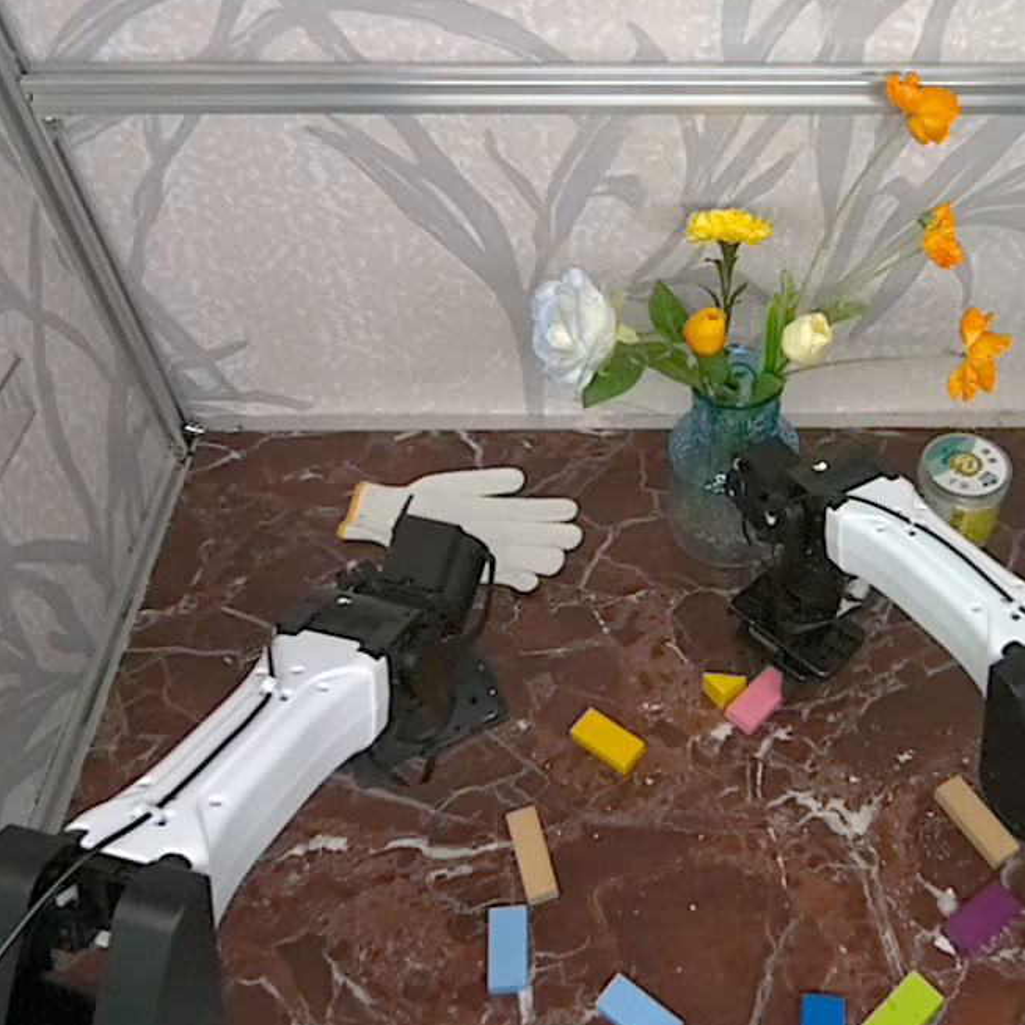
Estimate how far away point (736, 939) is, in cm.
88.9
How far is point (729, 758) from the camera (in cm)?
98.5
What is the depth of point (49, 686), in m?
1.044
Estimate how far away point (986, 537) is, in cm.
112.0
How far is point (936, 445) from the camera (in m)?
1.103
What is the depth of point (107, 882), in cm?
46.8
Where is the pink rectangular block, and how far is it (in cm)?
(760, 700), 100.9 cm
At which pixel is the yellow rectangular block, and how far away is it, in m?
(611, 744), 0.987 m
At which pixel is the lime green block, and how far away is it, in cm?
(911, 1005), 84.8 cm
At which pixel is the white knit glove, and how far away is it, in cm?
(528, 539), 115.1 cm
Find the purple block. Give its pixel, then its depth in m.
(978, 922), 0.890 m
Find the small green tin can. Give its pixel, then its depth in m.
(962, 476), 1.075 m
